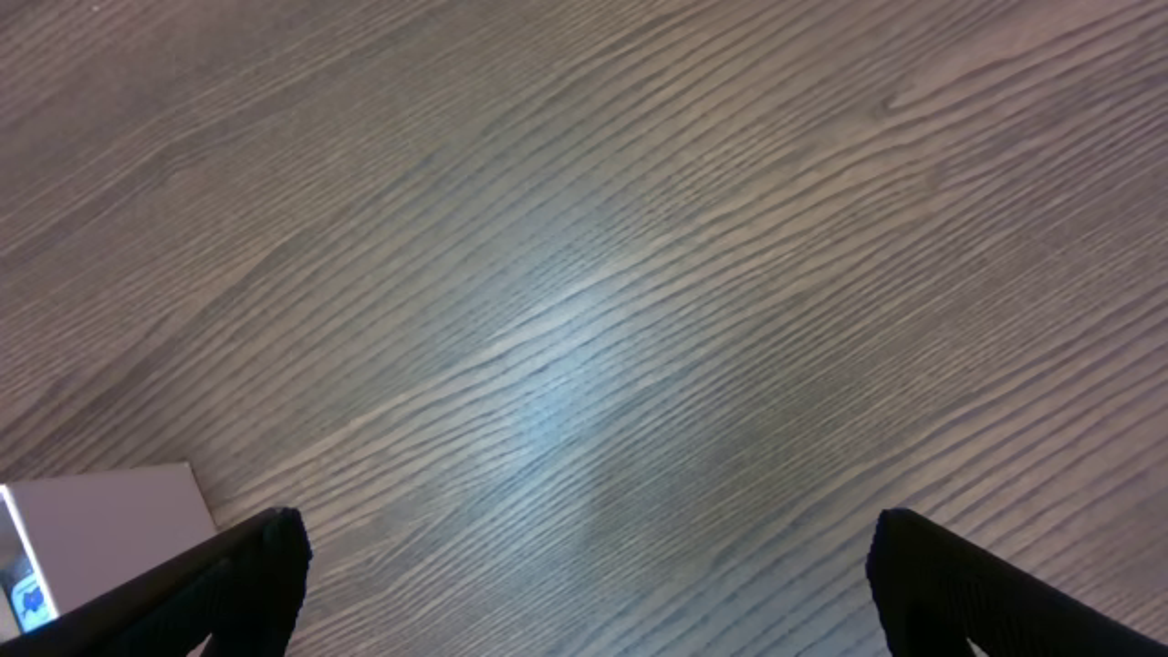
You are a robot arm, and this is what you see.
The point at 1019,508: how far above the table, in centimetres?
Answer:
0.0 centimeters
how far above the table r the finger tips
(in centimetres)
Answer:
24.0 centimeters
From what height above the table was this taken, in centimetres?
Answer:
33.8 centimeters
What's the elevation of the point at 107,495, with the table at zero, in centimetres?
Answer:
6.2 centimeters
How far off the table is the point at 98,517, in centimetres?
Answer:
7.2 centimeters
